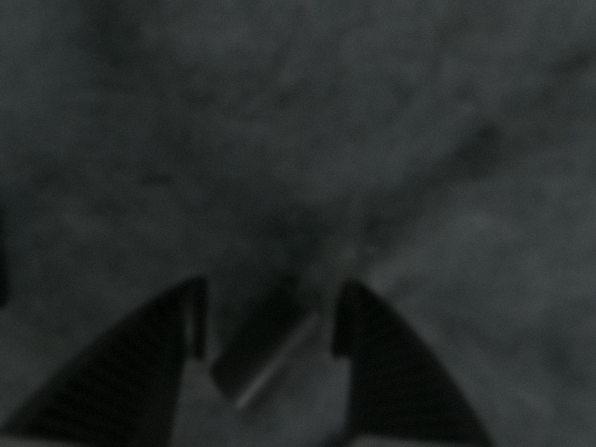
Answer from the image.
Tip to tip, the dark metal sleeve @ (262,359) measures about 0.032 m.
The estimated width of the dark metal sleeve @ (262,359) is 0.014 m.
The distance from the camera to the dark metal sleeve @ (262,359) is 0.131 m.
